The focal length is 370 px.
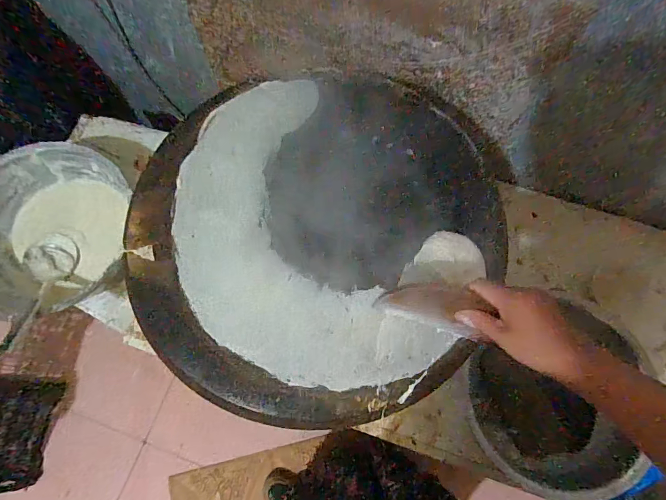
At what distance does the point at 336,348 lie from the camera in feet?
1.508

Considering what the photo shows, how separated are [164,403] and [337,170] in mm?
1057

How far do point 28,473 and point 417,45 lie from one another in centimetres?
144.9

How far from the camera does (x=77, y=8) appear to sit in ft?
2.665

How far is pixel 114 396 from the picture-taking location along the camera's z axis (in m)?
1.166

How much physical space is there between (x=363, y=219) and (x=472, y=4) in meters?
0.344

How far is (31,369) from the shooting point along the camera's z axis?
44.17 inches

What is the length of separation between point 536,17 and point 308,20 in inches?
14.02

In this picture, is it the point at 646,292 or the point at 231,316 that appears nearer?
the point at 231,316

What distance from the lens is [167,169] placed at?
534 millimetres

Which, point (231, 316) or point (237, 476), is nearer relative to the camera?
point (231, 316)

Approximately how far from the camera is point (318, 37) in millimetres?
664

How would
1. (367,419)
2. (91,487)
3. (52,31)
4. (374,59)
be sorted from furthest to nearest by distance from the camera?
(91,487)
(52,31)
(374,59)
(367,419)

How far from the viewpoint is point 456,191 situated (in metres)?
0.517

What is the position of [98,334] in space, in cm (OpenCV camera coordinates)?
(-78.2, 28.4, 121.6)

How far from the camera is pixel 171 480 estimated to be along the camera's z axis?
3.410 feet

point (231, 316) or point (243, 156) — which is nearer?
point (231, 316)

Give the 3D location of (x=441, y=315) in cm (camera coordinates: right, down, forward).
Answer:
(13.9, 8.5, 46.5)

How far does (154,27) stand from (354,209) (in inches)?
27.65

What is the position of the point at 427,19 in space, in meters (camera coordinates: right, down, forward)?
(0.144, -0.351, 0.584)

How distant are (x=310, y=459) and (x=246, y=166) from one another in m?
0.956

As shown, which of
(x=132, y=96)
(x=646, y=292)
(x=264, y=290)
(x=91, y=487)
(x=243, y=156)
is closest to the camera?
(x=264, y=290)

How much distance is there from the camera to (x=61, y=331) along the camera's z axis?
46.36 inches
